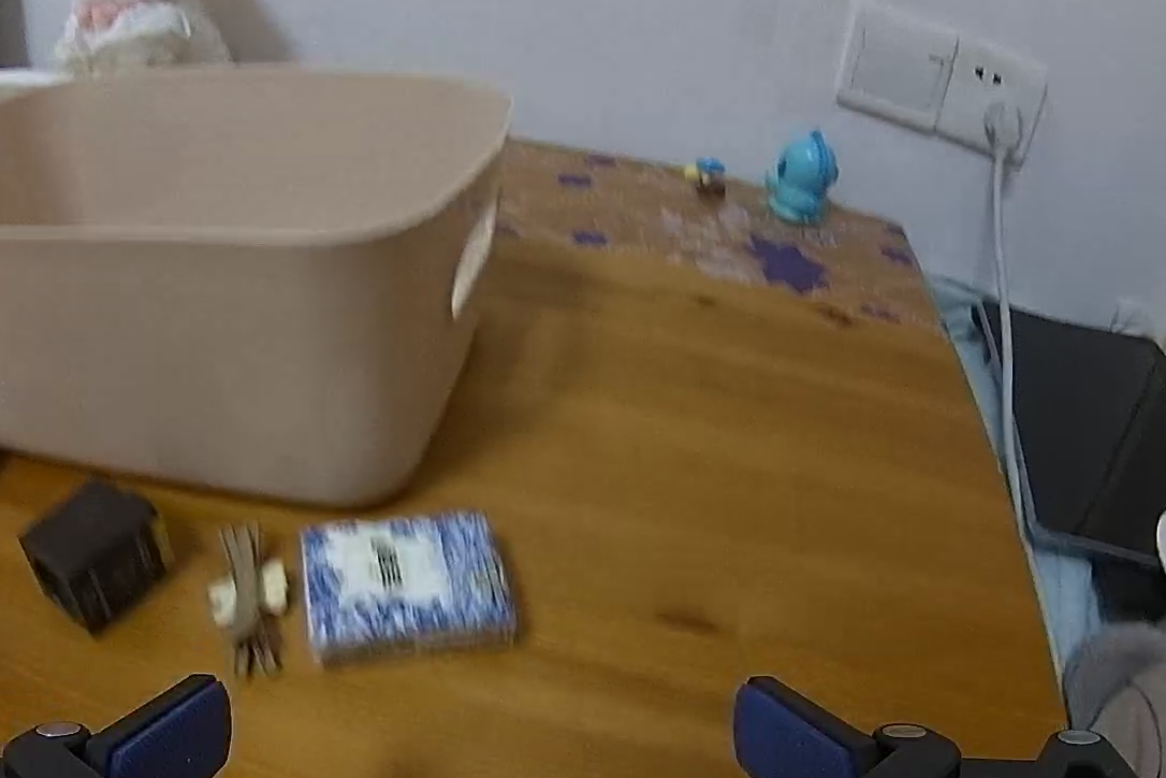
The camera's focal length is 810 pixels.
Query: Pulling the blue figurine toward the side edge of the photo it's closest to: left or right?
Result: Right
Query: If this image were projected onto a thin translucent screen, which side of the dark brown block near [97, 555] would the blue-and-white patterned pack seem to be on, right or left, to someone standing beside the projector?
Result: Right
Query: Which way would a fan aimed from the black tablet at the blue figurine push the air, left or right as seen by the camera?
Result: Left
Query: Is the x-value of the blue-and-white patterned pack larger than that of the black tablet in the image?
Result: No
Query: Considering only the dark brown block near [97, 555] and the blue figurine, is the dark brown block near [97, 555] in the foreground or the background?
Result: The foreground
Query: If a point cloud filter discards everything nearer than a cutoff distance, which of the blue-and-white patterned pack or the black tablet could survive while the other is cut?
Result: The black tablet
